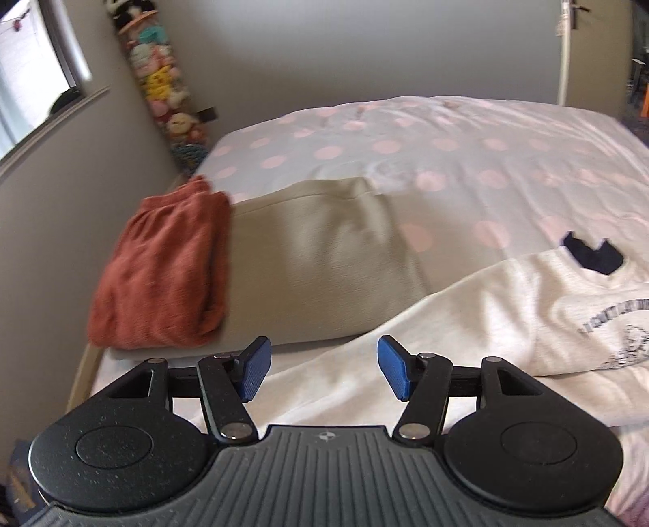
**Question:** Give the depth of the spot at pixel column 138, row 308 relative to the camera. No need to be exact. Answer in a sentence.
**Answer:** The estimated depth of the spot at pixel column 138, row 308 from the camera is 357 mm.

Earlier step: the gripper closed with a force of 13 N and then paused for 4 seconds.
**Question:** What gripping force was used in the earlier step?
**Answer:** 13 N

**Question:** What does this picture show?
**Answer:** A black gripper is held over a bed with a polka-dot cover, where a cream sweatshirt is spread out near some folded fabric items.

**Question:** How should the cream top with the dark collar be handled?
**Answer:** Pinch the fabric gently and lift it slowly so it doesn't bunch up or snag.

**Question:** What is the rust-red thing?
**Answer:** A folded piece of soft fabric

